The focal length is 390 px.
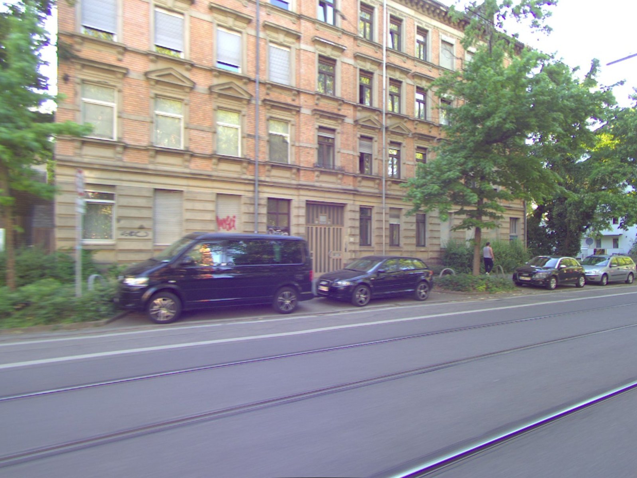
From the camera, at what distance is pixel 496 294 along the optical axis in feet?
45.7

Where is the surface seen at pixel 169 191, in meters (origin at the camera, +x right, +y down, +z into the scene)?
(-5.86, -1.79, 15.44)

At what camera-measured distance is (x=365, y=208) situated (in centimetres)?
2477

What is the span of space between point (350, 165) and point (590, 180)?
1737 cm

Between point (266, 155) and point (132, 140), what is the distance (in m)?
5.30

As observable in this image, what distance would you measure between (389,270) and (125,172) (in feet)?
33.0

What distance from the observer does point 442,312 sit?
9270 mm

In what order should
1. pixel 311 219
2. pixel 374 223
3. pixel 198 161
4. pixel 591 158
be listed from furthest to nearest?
pixel 591 158
pixel 374 223
pixel 311 219
pixel 198 161

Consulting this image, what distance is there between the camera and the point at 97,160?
13.8 metres

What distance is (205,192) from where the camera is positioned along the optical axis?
15.9 metres

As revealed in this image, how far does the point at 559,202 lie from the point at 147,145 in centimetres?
2638

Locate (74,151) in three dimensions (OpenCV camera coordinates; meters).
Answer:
(-8.36, -2.86, 13.51)

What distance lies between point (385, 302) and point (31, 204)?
14.6 metres

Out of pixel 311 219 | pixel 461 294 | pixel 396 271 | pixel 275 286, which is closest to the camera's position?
pixel 275 286

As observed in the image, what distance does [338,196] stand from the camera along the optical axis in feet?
63.0

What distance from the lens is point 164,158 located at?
15073 millimetres

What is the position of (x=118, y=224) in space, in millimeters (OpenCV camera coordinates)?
(-7264, -512, 14273)

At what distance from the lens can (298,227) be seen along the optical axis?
1803 cm

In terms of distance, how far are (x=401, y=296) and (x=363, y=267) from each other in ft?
5.85

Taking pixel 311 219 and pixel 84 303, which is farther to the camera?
pixel 311 219

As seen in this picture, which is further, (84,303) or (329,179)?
(329,179)

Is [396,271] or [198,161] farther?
[198,161]

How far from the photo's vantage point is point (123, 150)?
1436 cm
